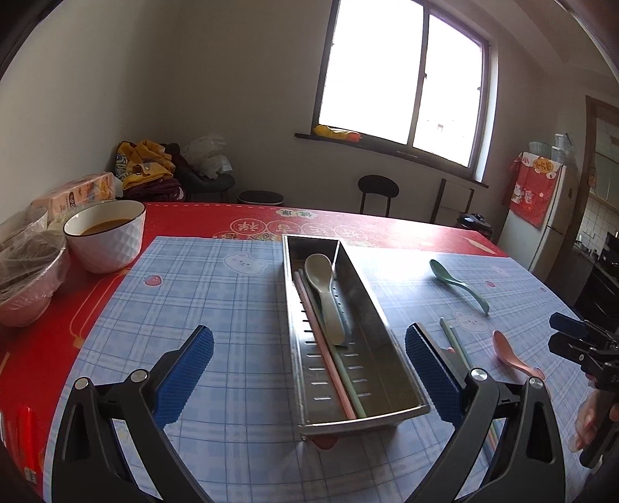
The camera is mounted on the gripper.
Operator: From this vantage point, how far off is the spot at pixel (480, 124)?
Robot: About 133.7 centimetres
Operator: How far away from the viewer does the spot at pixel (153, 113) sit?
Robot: About 85.0 centimetres
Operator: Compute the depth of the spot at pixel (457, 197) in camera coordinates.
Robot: About 148.7 centimetres
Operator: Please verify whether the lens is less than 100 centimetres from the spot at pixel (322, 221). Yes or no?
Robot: Yes
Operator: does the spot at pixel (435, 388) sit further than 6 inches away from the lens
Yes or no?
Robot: No
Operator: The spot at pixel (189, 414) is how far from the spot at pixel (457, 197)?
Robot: About 189.8 centimetres
